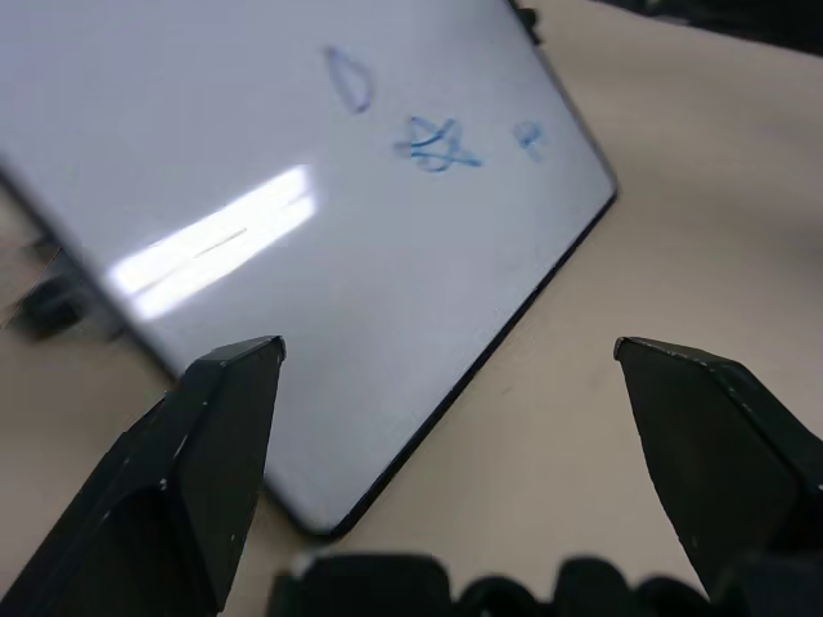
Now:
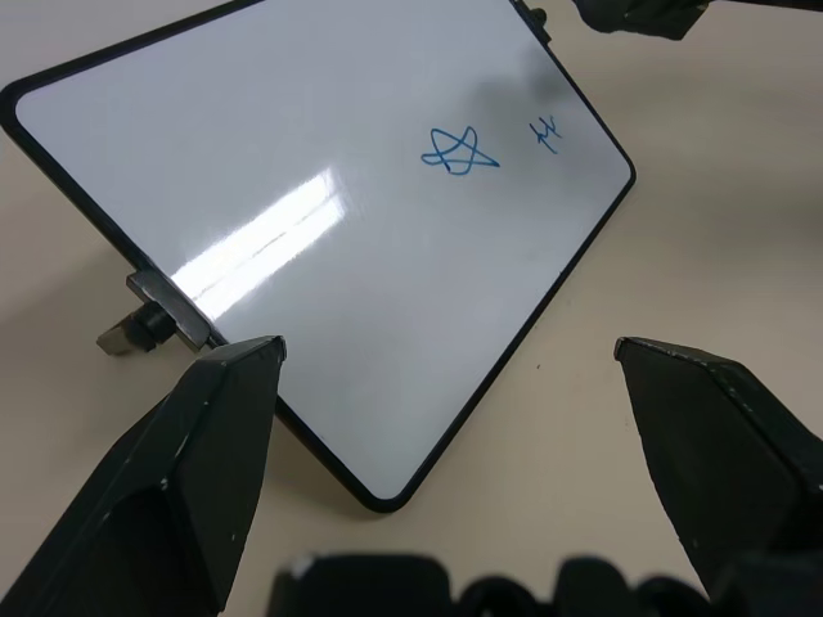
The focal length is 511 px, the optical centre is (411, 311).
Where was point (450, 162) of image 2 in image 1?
[429, 156]
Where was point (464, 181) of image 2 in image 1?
[443, 179]
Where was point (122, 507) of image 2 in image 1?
on the gripper
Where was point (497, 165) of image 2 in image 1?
[478, 164]
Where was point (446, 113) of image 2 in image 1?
[428, 105]
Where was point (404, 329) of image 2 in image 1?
[369, 336]
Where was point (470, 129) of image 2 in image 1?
[451, 121]
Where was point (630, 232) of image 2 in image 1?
[609, 247]
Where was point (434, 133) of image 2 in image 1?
[412, 122]
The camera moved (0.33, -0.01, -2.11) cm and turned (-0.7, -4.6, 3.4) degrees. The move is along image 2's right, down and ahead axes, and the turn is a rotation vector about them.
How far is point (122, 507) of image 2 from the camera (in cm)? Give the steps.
In image 1: it moves with the camera, so can't triangulate
Depth by eye: about 5.7 cm
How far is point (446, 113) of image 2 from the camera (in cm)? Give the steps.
In image 1: (428, 105)
Lens distortion: small
With the camera's turn undone = (428, 105) rotated by (0.7, 4.6, -3.4) degrees = (457, 95)
Parallax in y = 95 - 113 = -18 px
Pixels from centre = 95 - 311 = -216 px
Depth = (focal length * move down - pixels from centre * move ahead) / parallax = (511 * (-0.01) - (-216) * (-2.11)) / (-18) = (-5.11 - 455.76) / (-18) = -460.87 / (-18) = 25.6 cm
